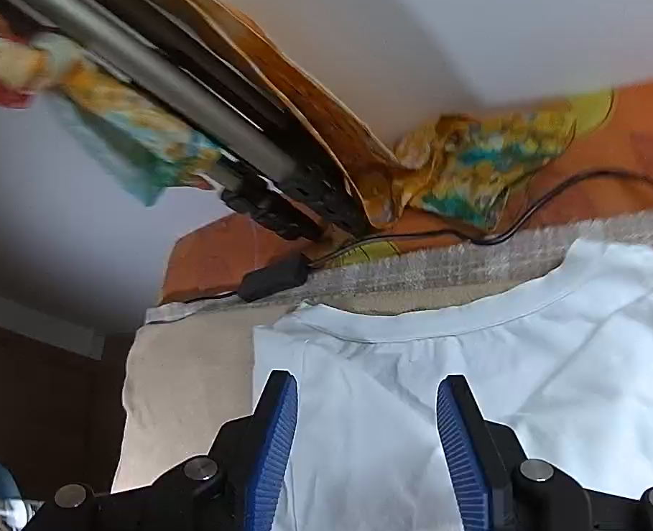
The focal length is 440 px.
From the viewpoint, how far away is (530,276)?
0.20 metres

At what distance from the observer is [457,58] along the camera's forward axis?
202 millimetres

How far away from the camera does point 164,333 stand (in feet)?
1.41

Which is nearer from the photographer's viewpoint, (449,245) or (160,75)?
(160,75)

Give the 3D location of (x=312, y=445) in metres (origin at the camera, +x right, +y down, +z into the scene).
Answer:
(-0.009, 0.102, 0.238)

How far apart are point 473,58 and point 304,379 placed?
7.78 inches

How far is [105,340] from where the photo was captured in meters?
1.48

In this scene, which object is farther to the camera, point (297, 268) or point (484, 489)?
point (297, 268)

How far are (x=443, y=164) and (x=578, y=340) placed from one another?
129 mm

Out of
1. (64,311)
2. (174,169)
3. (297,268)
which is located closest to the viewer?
(174,169)

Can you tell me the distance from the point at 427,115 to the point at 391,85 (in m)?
0.03

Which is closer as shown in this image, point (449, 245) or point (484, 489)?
point (484, 489)

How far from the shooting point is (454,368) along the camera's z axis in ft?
0.66

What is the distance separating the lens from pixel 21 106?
167 mm

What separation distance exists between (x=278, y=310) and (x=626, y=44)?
271 millimetres

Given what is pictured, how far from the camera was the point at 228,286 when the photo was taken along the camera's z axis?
384 mm

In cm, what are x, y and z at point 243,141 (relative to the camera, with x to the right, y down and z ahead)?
(-4.3, -6.4, 22.2)

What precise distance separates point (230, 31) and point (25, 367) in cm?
158.2

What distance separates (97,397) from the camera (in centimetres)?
141.8

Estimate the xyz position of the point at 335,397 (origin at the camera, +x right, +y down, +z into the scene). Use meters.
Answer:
(0.005, 0.072, 0.237)

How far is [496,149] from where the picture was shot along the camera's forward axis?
0.23 m

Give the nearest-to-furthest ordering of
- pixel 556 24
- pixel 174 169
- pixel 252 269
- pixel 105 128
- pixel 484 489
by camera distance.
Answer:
1. pixel 484 489
2. pixel 556 24
3. pixel 105 128
4. pixel 174 169
5. pixel 252 269

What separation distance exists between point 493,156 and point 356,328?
124 millimetres
